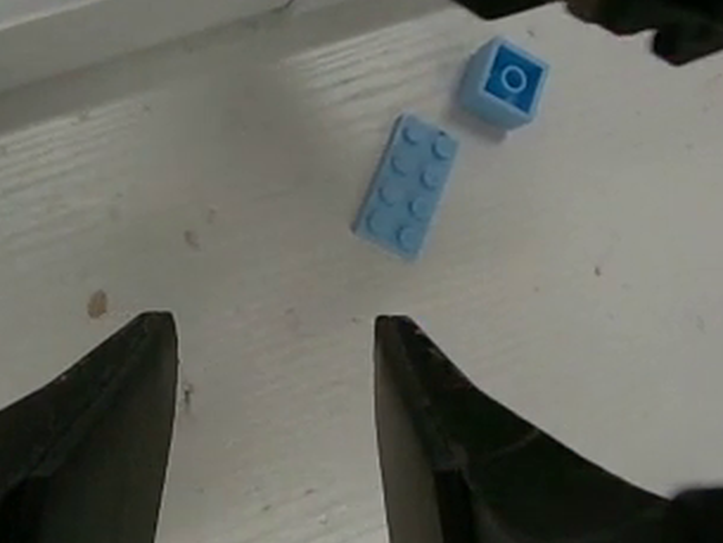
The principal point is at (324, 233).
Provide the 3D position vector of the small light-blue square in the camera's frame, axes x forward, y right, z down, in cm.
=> [22.6, 4.5, -3.8]
